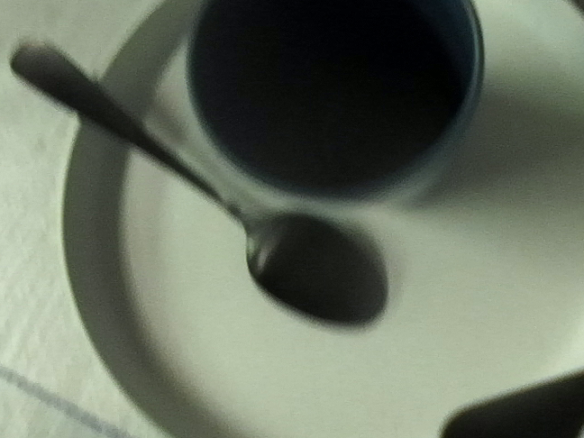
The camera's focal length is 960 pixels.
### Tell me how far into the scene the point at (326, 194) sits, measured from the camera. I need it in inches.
11.6 inches

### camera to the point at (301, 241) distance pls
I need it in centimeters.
41.4 centimeters

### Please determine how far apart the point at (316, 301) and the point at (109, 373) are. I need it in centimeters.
8.8 centimeters

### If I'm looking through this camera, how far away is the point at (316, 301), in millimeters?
418 millimeters

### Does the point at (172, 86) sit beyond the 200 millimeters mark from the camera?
Yep

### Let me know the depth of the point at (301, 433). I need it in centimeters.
42.4 centimeters

